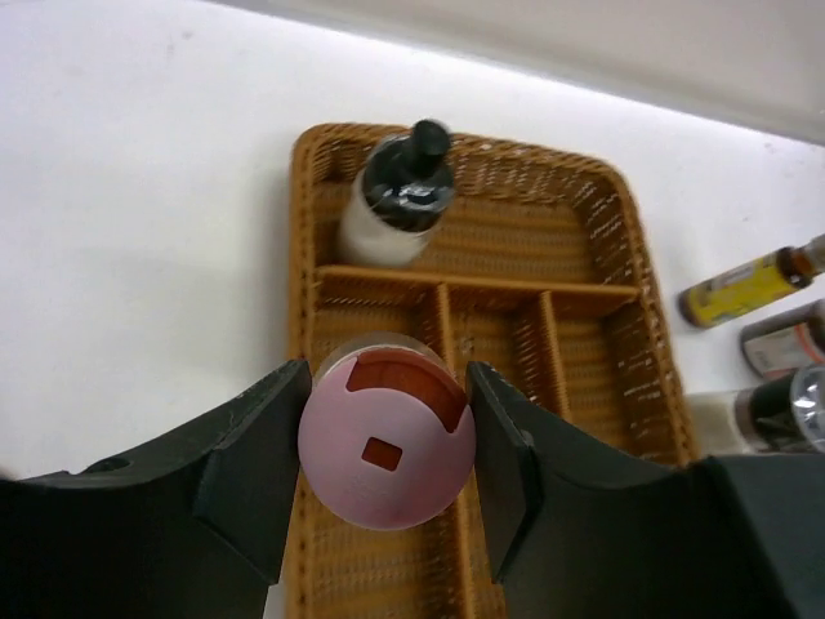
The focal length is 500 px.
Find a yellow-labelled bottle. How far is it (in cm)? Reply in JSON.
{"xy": [761, 283], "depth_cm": 41.6}
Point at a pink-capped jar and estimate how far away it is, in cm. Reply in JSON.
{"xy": [388, 428], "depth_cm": 12.7}
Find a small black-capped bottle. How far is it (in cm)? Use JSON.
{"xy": [402, 192], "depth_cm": 30.0}
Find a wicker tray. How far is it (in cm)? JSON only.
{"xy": [576, 303], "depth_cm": 40.8}
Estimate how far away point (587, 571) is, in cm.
5.8
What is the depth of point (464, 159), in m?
0.414
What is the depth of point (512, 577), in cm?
8.9
